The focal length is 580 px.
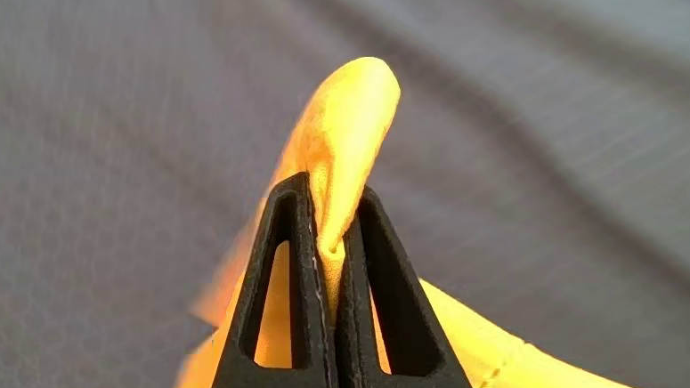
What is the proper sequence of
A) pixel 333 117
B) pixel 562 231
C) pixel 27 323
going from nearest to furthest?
pixel 333 117 < pixel 27 323 < pixel 562 231

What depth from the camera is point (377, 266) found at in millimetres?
108

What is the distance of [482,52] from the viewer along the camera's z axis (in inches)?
9.88

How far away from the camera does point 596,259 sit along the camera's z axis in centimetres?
22.3

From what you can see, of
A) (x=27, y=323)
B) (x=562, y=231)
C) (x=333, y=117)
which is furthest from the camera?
(x=562, y=231)

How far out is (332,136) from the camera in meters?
0.12

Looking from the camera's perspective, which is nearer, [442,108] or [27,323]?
[27,323]

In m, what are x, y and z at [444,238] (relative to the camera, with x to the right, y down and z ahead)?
(0.036, 0.016, 0.219)

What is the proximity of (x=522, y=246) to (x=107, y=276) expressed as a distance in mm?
150

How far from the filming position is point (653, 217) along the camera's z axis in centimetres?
23.2

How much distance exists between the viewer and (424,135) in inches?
9.21

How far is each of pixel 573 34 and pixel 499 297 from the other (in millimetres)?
121

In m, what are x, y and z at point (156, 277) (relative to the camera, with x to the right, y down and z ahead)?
(-0.066, 0.029, 0.196)

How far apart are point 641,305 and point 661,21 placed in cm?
12.4

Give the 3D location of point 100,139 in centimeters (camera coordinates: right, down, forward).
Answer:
(-9.4, -2.1, 21.2)

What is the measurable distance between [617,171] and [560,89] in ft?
0.13

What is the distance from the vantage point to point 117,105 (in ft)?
0.72

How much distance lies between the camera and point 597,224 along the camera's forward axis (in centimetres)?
22.8

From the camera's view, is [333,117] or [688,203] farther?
[688,203]

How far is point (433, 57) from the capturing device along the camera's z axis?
24.7 cm

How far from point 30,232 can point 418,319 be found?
0.524 feet

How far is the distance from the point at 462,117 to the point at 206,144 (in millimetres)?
102

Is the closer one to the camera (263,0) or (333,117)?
(333,117)
